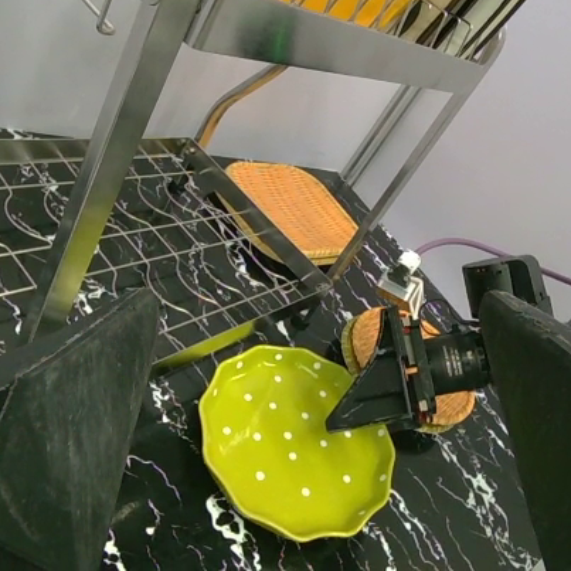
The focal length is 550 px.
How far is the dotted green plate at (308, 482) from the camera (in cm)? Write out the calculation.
Actual size ≈ 19.2 cm
Opposite edges: (237, 356), (352, 535)
Apparent size = sqrt((352 - 237)^2 + (535 - 356)^2) = 213 px
Depth = focal length * actual size / apparent size = 550 * 19.2 / 213 = 49.6 cm
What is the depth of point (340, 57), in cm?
31.7
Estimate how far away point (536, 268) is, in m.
0.516
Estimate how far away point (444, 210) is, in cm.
98.6
